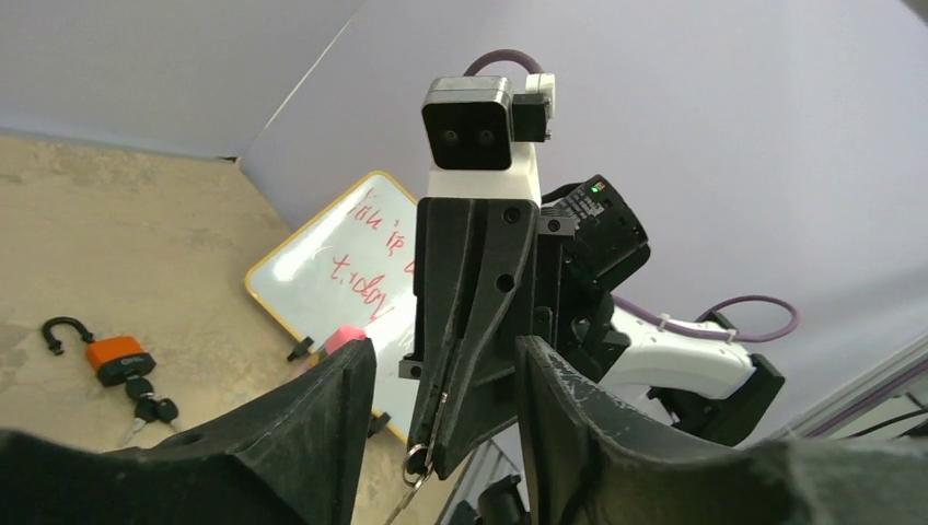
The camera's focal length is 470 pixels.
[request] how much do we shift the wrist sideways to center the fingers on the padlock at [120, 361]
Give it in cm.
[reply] left by 32.4 cm
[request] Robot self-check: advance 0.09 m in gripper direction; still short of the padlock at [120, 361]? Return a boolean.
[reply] true
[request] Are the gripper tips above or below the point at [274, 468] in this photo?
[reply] above
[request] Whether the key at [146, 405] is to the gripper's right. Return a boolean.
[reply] false
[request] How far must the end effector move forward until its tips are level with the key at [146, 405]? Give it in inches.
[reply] 4.8 in
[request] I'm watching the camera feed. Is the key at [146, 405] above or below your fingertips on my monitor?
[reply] below
